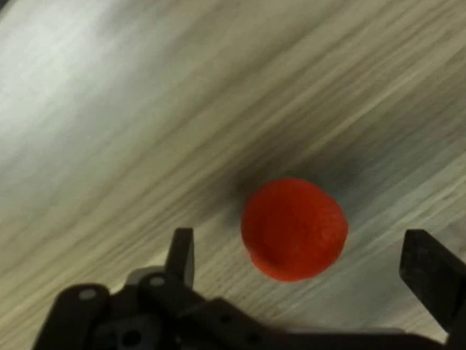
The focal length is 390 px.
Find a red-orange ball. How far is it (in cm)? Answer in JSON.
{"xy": [294, 230], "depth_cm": 15.2}
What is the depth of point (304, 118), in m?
0.174
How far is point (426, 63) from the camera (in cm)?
16.4
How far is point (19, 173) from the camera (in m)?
0.184
